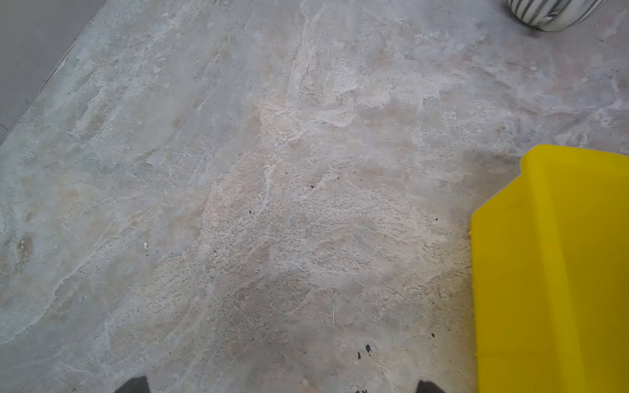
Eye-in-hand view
between point (240, 54) and point (524, 39) which is further from camera

Point (524, 39)

What depth does the camera see point (615, 120) at? (Unit: cm)

About 30.6 cm

Point (475, 163) is how far from the camera? (Unit: cm)

About 26.7 cm

Depth-wise, point (146, 92) or point (190, 341): which comes first?

Point (190, 341)

please estimate depth for point (118, 268)
(Unit: cm)

About 19.4 cm

